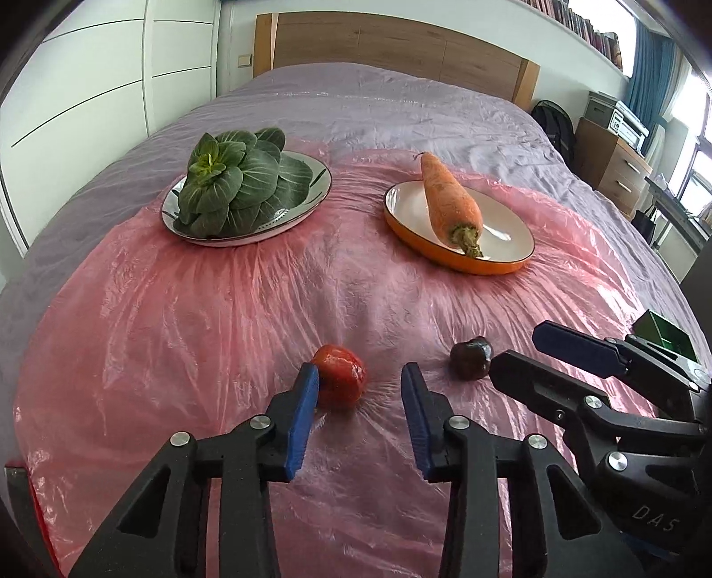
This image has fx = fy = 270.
Say which is nearer to the lens: the carrot or pixel (402,115). Reply in plain English.

Going with the carrot.

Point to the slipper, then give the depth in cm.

No slipper in view, so I can't say.

Could you check which is nearer to the camera, the pink plastic sheet at (200,311) or pixel (289,513)? Reply in plain English.

That's pixel (289,513).

Is a tomato in the frame? (Y/N)

Y

